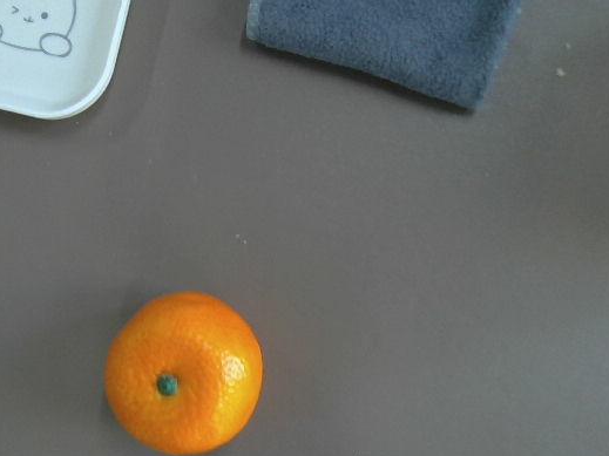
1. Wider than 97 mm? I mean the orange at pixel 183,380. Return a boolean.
False
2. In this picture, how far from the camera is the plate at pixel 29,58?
Approx. 294 mm.
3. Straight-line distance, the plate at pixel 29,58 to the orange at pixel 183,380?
Approx. 197 mm.
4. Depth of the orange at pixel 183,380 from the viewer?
Approx. 232 mm.
